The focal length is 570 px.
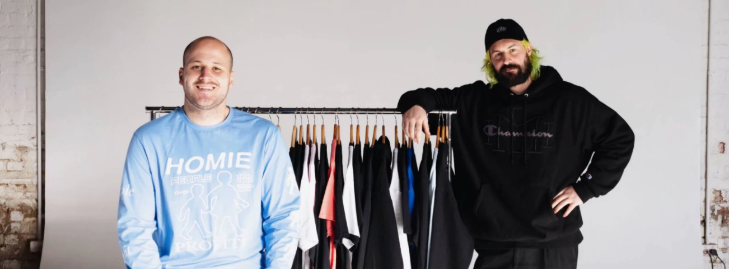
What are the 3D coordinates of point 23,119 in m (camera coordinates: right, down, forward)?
(-2.54, -0.11, 4.20)

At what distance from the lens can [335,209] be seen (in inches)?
101

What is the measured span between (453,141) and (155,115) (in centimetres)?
141

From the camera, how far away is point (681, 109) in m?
4.20

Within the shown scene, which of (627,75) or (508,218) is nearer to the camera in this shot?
(508,218)

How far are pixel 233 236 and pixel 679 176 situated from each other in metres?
3.67

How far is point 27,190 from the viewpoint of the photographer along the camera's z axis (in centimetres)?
424

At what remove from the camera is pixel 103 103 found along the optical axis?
4133 mm

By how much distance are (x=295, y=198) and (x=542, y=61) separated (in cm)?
281

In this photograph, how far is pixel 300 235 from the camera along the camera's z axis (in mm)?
2527

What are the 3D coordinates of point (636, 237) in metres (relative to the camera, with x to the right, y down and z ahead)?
(2.02, 0.77, 4.20)

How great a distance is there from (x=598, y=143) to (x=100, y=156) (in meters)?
3.40

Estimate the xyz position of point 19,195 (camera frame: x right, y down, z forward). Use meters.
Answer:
(-2.58, 0.46, 4.24)

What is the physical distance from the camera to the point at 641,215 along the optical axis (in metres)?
4.21

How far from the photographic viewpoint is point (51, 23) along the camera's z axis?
4.12 metres

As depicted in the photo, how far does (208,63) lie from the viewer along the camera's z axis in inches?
71.7

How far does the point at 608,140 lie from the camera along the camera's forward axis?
242cm

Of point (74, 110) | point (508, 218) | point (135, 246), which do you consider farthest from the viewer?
point (74, 110)

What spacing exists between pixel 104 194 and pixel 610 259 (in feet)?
12.3

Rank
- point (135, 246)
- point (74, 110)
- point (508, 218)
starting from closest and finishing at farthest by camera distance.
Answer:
point (135, 246) → point (508, 218) → point (74, 110)

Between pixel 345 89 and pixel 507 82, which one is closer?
pixel 507 82

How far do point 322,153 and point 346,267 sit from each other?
0.54m
